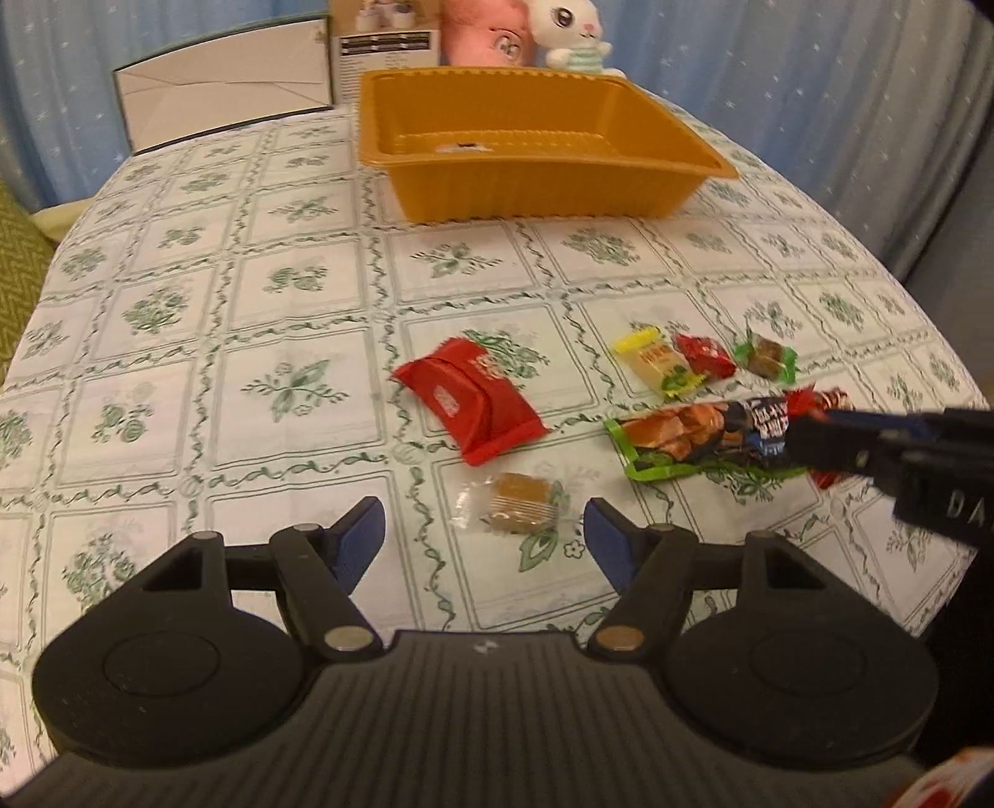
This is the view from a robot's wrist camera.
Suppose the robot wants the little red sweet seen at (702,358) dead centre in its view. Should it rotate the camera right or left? Right.
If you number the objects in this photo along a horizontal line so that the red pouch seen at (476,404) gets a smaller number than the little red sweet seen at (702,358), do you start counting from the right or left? Left.
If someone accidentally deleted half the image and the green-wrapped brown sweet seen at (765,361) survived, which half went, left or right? Left.
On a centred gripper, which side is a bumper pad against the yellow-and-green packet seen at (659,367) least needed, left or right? Left.
